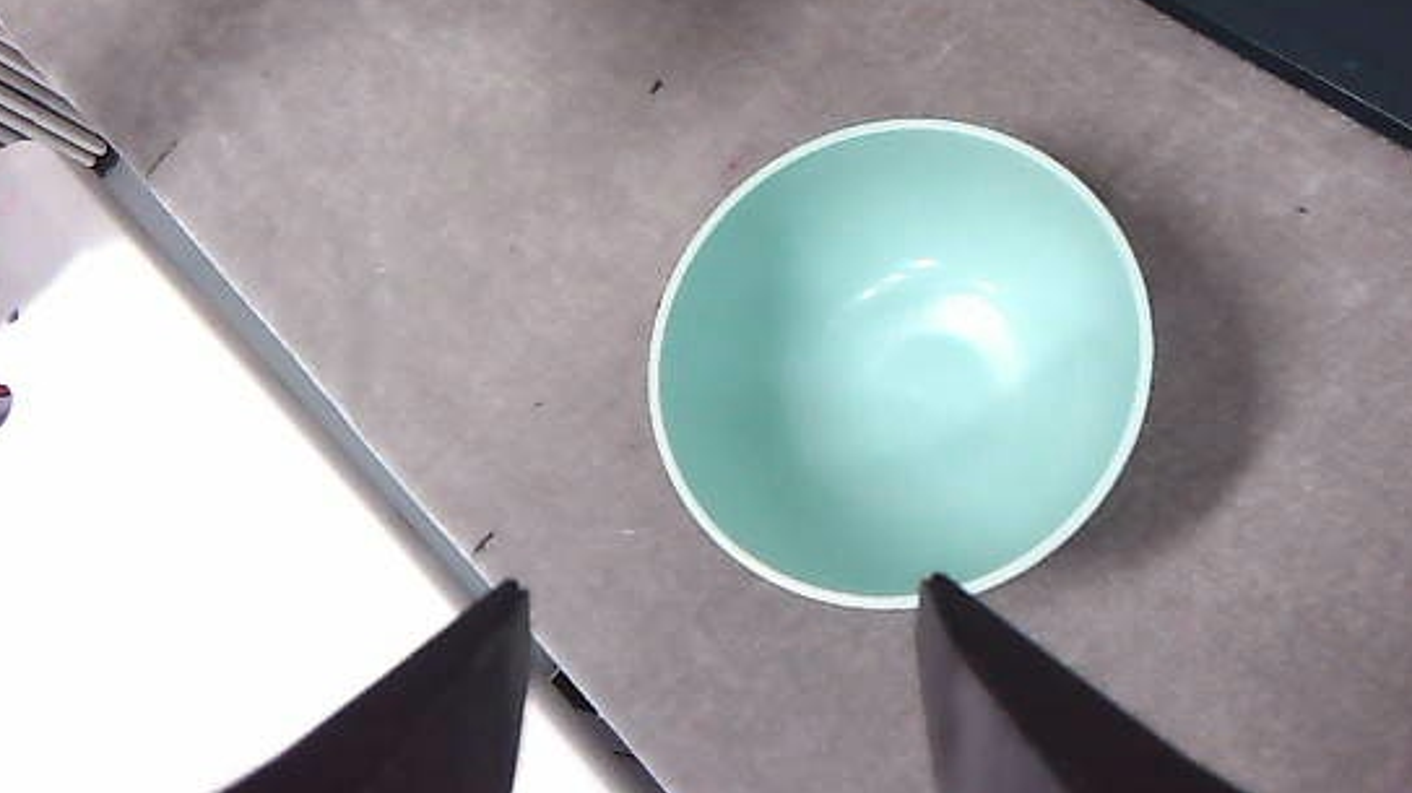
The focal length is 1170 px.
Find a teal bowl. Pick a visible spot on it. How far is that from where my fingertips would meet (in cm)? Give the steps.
Where the fingertips would meet: pixel (726, 618), depth ≈ 12.3 cm
Teal bowl: pixel (901, 341), depth ≈ 33.2 cm
Ahead = object depth − fingertip depth = 33.2 − 12.3 = 20.9 cm
Right of the fingertips ≈ 5.1 cm
Down from the fingertips ≈ -2.8 cm
Total distance = √(ahead² + right² + down²) = √(20.9² + 5.1² + (-2.8)²) = 21.7 cm
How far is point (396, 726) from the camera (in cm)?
9.0
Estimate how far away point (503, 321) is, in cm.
38.5
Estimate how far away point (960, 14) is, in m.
0.36
